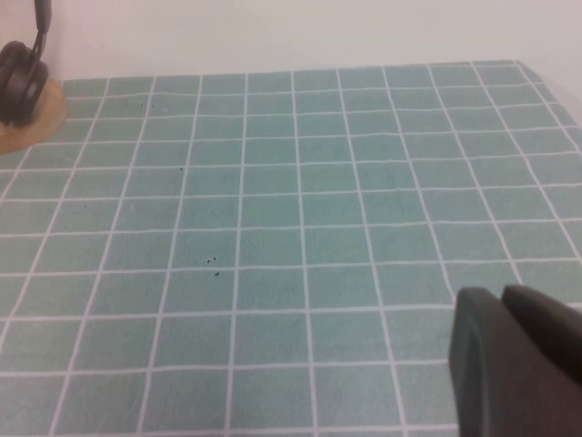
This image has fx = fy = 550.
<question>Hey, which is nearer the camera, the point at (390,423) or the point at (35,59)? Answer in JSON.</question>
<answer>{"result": "point at (390,423)"}</answer>
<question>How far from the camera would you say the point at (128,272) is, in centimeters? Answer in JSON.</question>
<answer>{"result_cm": 37.6}</answer>
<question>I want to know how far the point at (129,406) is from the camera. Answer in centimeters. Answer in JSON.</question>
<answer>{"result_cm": 29.7}</answer>
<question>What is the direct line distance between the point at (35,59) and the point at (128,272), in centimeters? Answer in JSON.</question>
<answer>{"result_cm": 24.9}</answer>
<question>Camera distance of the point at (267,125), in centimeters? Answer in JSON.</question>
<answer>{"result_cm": 52.5}</answer>
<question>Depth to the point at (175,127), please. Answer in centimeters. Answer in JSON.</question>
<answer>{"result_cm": 52.8}</answer>
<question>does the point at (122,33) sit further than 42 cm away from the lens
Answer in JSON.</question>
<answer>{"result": true}</answer>
